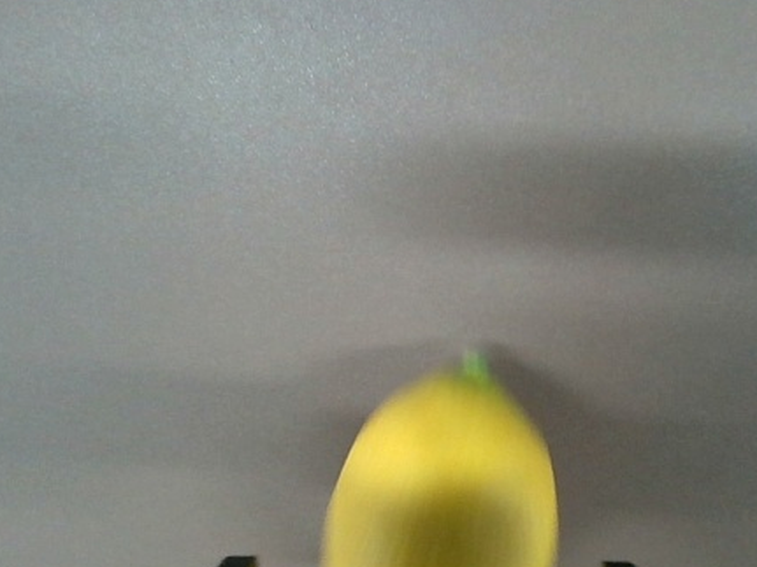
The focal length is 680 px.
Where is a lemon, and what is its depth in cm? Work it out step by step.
Location: (441, 513)
Edges: (325, 527), (556, 542)
Span in the image = √((556 − 325)² + (542 − 527)²) = 231 px
Physical span ≈ 6.5 cm
Depth = focal length × physical span ÷ span in the image = 680 × 6.5 ÷ 231 = 19.1 cm
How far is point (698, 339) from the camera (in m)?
0.225
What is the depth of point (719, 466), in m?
0.238
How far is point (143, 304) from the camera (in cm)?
22.6
